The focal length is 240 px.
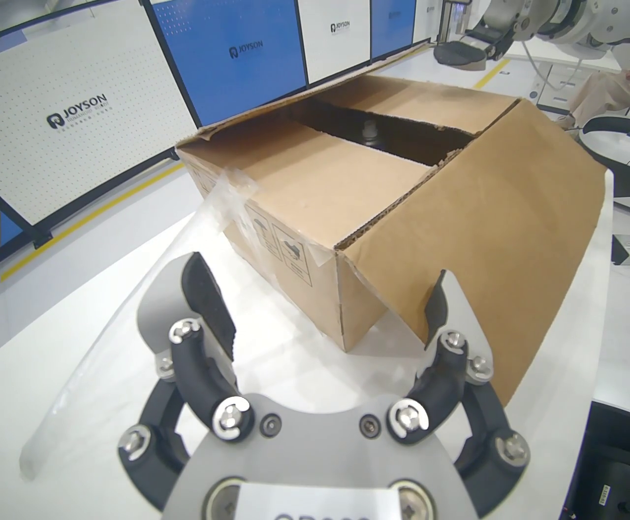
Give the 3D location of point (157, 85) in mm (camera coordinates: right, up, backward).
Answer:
(-1269, 1353, -1721)

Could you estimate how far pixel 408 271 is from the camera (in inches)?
5.04

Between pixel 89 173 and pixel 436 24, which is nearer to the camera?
pixel 89 173

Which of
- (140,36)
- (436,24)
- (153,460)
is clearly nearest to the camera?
(153,460)

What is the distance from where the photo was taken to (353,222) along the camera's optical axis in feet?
0.451

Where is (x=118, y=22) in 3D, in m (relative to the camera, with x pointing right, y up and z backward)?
(-1.343, 1.573, -1.363)

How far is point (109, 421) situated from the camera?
0.754ft

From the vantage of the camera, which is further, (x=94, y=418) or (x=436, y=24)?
(x=436, y=24)

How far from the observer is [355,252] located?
0.125m

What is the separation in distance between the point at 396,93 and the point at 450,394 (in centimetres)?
29.6

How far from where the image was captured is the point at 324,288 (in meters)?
0.167

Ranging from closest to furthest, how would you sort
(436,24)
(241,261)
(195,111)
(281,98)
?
1. (241,261)
2. (195,111)
3. (281,98)
4. (436,24)

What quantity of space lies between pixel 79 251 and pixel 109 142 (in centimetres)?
86.0

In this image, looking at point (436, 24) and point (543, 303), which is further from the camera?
point (436, 24)

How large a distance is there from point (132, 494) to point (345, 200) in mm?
314

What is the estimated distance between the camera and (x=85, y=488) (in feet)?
0.630

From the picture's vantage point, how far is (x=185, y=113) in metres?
1.968

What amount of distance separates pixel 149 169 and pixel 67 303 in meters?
2.152

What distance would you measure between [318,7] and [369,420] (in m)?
3.558

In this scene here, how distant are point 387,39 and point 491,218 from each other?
4.656m

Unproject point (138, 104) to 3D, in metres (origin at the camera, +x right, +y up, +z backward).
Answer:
(-1.393, 1.183, -1.685)

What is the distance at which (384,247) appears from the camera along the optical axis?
0.422 feet

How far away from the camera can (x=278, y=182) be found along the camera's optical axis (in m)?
0.177
